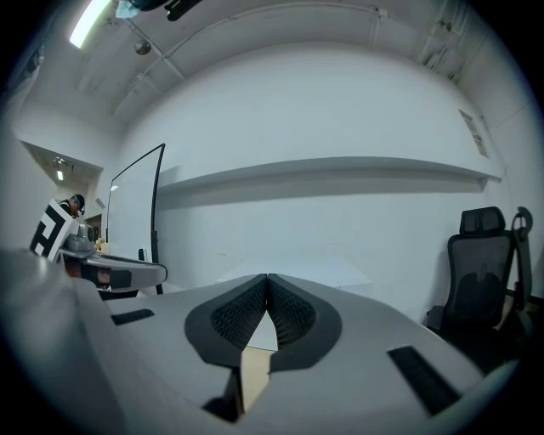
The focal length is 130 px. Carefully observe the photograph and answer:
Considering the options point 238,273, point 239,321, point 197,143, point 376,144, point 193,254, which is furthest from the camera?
point 193,254

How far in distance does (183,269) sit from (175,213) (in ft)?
1.54

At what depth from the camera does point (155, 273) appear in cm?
11.5

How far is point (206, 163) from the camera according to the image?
711 millimetres

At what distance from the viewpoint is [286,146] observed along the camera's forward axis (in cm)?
60.4

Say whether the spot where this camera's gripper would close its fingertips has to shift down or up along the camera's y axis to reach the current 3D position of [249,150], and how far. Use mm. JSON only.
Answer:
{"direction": "up", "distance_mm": 391}

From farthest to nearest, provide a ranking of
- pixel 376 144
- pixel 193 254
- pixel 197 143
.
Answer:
pixel 193 254 > pixel 197 143 > pixel 376 144

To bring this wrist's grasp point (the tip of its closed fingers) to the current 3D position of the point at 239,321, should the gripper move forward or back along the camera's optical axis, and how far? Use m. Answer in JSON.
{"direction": "back", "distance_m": 0.039}

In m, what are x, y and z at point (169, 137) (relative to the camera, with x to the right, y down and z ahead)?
(-0.886, -0.676, 0.865)

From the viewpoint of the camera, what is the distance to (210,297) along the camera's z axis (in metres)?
0.06

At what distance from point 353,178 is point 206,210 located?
3.239ft

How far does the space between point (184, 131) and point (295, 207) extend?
1057 millimetres

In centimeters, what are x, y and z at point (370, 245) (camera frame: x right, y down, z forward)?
(56.9, 18.1, 60.2)

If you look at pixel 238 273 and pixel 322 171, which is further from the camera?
pixel 322 171

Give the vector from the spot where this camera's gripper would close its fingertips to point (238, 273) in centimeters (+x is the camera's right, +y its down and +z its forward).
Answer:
(-10.0, 15.9, 30.7)

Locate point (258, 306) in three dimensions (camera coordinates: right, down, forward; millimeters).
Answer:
(-9, 76, 90)

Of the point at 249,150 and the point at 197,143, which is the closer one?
the point at 249,150

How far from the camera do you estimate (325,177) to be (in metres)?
0.70

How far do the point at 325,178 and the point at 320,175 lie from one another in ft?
0.11

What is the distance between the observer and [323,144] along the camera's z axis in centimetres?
56.2

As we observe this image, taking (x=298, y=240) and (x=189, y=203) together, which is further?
(x=189, y=203)

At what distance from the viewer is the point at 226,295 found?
6.8 cm

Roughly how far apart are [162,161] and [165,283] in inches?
43.06

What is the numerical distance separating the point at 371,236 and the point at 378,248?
8.8cm

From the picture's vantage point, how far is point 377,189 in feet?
2.04

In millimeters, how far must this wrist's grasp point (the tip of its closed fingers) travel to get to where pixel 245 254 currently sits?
703

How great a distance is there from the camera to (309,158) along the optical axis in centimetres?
57.1
